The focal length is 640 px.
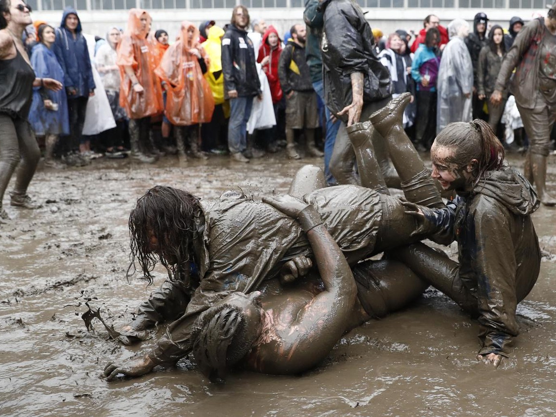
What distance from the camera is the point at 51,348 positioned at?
3579 mm

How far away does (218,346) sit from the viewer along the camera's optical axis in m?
2.94

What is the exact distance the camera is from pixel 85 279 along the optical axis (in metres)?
4.68

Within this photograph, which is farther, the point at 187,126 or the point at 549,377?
the point at 187,126

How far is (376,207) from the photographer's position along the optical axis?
3.71m

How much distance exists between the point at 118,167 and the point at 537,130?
5.95 meters

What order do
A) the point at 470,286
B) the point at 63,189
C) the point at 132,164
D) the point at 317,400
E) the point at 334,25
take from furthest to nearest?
the point at 132,164
the point at 63,189
the point at 334,25
the point at 470,286
the point at 317,400

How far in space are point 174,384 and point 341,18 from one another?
11.7 feet

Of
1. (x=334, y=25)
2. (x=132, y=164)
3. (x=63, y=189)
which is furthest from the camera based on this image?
(x=132, y=164)

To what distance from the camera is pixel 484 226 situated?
3.27 metres

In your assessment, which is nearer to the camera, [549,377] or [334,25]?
[549,377]

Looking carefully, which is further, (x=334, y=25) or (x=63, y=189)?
(x=63, y=189)

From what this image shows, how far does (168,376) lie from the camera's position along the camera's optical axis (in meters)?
3.23

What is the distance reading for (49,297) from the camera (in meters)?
4.36

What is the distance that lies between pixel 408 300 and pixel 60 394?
6.76 feet

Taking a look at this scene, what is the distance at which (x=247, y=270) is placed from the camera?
3291 millimetres

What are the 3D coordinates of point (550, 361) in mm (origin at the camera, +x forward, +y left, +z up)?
(3232, -1379, -772)

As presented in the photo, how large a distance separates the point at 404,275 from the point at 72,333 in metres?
2.01

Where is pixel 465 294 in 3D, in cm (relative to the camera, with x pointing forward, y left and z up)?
(367, -108, -49)

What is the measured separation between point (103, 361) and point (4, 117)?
3.96m

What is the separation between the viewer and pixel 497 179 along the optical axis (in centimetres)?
333

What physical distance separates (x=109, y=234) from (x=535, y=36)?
4634mm

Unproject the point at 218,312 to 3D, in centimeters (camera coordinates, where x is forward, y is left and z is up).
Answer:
(297, 28, -49)
